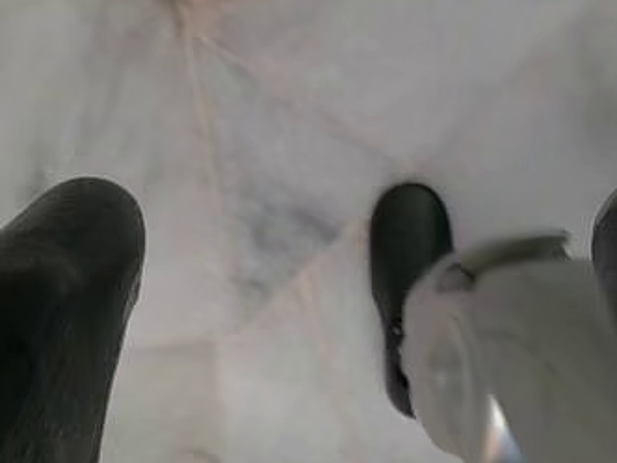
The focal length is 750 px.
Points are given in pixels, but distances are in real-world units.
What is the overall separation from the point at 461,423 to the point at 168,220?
0.388 meters

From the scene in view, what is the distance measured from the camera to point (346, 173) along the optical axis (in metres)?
0.611

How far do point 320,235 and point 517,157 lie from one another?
173 millimetres

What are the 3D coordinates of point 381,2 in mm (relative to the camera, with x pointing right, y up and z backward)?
(60, 186, -596)

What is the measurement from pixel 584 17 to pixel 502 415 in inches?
17.87

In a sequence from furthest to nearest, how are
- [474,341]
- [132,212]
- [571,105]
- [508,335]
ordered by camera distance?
[571,105]
[474,341]
[508,335]
[132,212]

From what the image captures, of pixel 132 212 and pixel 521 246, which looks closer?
pixel 132 212

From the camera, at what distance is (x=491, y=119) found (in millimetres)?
602

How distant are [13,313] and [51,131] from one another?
1.937 feet

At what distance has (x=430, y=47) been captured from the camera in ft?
1.961

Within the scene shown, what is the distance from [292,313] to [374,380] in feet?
0.289

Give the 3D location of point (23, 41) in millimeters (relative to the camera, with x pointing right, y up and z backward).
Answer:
(-239, 159, -615)

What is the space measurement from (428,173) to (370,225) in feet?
0.208

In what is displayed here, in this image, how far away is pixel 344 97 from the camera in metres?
0.605

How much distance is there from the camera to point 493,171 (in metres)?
0.606

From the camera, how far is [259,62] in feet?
1.984

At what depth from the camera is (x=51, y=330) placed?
0.231 feet

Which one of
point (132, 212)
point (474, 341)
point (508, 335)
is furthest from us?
point (474, 341)

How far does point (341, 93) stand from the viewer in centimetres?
60.5

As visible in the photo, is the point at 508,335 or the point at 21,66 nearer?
the point at 508,335

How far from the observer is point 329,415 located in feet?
2.080

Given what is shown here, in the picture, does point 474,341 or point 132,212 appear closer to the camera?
point 132,212

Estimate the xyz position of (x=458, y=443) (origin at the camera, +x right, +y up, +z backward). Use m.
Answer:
(0.058, -0.082, -0.294)
